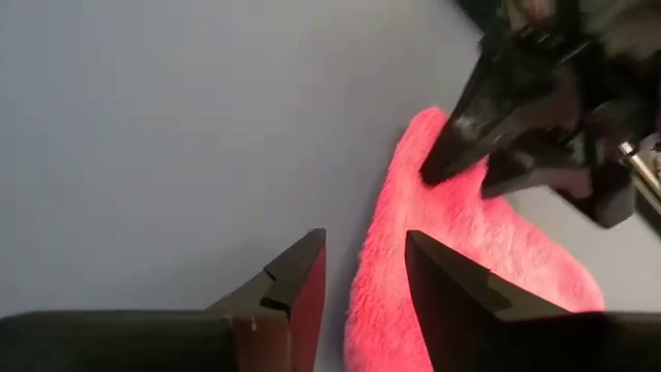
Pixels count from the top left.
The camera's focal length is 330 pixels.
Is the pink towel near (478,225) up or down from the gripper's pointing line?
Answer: down
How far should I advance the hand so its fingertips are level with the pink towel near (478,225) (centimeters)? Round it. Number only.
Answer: 9
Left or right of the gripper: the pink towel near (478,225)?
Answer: right
